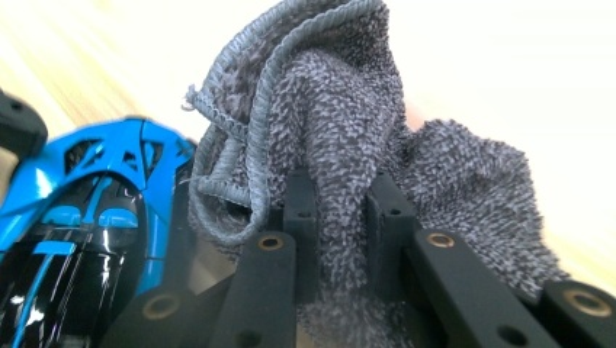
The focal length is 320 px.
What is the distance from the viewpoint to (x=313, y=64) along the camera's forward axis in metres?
0.084

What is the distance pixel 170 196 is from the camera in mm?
116

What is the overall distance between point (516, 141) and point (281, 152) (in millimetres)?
142

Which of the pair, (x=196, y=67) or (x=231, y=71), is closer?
(x=231, y=71)

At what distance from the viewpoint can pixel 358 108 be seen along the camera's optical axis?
8.6 centimetres

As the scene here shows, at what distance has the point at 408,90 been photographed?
176mm

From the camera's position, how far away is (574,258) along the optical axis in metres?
0.141

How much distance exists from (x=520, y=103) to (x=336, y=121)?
149 mm

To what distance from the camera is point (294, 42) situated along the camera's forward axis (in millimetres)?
85

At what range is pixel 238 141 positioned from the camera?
0.293 ft

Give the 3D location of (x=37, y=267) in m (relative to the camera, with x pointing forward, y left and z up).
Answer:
(0.094, 0.081, -0.028)

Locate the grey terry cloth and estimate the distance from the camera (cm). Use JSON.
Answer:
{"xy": [349, 137], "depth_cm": 8.2}

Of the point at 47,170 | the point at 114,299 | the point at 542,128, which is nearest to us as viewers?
the point at 114,299

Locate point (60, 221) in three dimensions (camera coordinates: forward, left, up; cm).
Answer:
(11.0, 8.7, -1.7)

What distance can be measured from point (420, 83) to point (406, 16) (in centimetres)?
5.4

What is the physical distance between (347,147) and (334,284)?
3.6cm

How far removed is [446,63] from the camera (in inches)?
7.32

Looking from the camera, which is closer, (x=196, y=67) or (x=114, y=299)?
(x=114, y=299)
